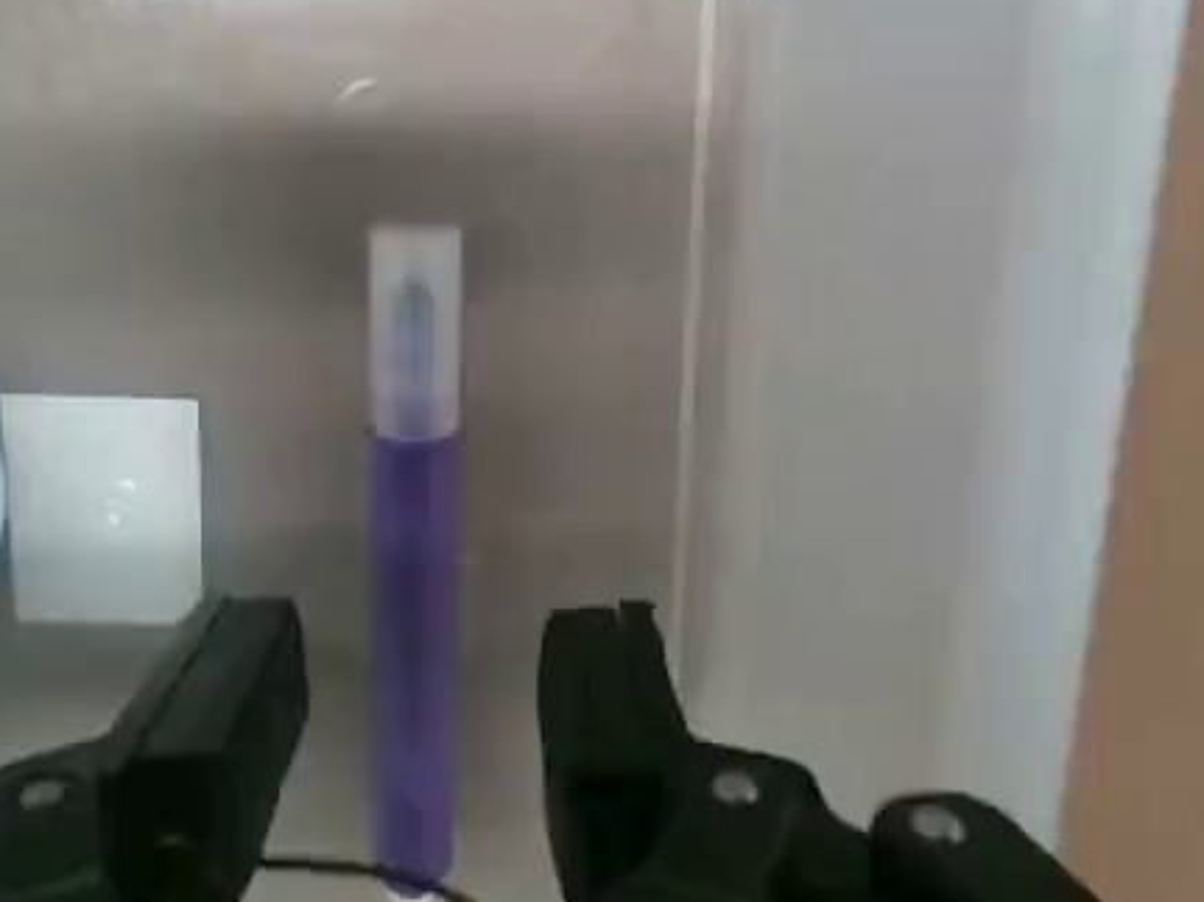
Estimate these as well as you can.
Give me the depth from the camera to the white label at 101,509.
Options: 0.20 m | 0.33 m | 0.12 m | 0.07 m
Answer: 0.20 m
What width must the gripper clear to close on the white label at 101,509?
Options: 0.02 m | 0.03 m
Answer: 0.03 m
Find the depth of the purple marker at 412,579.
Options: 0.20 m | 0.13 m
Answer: 0.20 m
